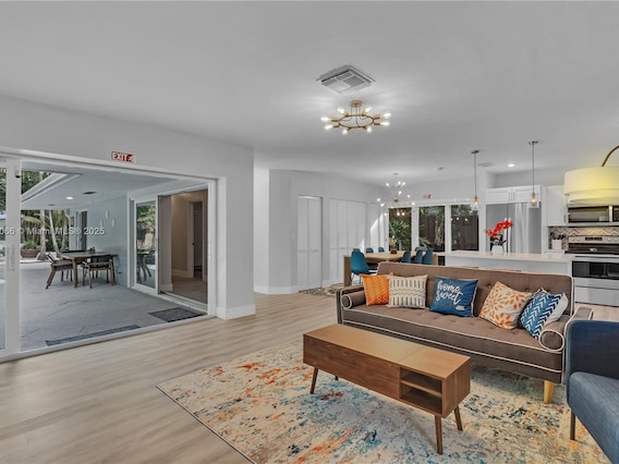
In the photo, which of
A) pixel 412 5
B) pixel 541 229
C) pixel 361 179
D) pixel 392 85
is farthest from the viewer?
pixel 361 179

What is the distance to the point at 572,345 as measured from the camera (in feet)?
6.81

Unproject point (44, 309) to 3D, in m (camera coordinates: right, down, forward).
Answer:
(-4.18, 1.23, 5.53)

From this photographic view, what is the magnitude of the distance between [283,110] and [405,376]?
286cm

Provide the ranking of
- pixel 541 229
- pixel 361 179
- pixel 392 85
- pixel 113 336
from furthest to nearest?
1. pixel 361 179
2. pixel 541 229
3. pixel 113 336
4. pixel 392 85

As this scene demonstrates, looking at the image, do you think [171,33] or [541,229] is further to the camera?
[541,229]

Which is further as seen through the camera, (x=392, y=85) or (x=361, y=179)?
(x=361, y=179)

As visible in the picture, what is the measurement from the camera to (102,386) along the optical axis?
2.91 metres

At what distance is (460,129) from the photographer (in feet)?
14.5

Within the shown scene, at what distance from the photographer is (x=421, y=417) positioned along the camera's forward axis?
2.38m

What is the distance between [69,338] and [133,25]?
3.73m

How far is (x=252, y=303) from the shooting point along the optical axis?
5387mm

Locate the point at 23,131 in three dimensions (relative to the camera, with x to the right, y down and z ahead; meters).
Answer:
(-2.77, -0.98, 3.40)

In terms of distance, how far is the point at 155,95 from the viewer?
3.33 meters

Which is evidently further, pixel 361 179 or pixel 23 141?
pixel 361 179

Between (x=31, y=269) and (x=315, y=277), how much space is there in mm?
5175

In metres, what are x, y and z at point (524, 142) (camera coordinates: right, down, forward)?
(3.14, -1.31, 5.02)

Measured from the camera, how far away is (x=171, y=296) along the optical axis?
22.1ft

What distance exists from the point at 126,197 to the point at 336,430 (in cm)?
728

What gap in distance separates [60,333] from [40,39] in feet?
11.5

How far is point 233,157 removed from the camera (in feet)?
17.0

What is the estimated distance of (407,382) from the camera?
217cm

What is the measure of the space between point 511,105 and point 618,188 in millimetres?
1836
